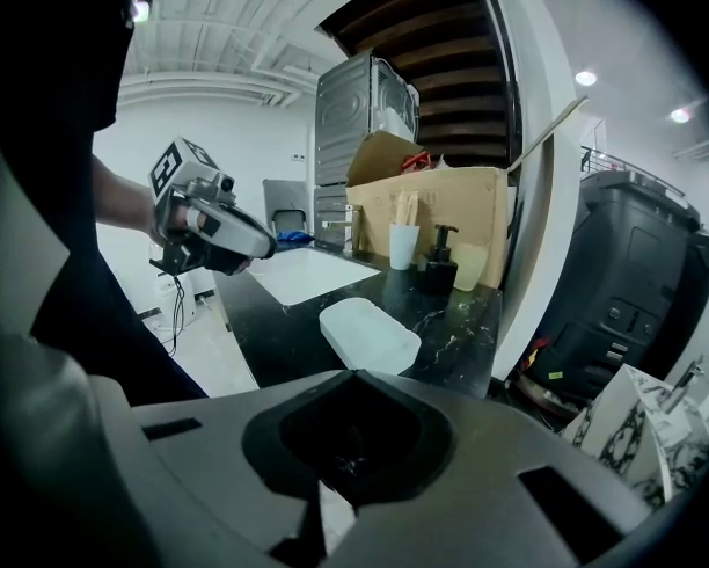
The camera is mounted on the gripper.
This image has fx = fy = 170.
Q: depth from camera for pixel [319, 341]
A. 21.3 centimeters
B. 38.7 centimeters
A: A
Q: depth from camera for pixel [356, 177]
A. 63.1 centimeters
B. 95.3 centimeters
A: A
Q: depth from camera for pixel [492, 190]
A. 28.8 centimeters
B. 46.2 centimeters
C. 17.9 centimeters
D. 11.2 centimeters
A: A
Q: depth from camera for pixel [452, 143]
A. 93.7 centimeters
B. 62.3 centimeters
C. 211.6 centimeters
D. 140.8 centimeters
A: D
Q: depth from camera for pixel [305, 304]
A. 19.9 centimeters
B. 29.4 centimeters
A: B
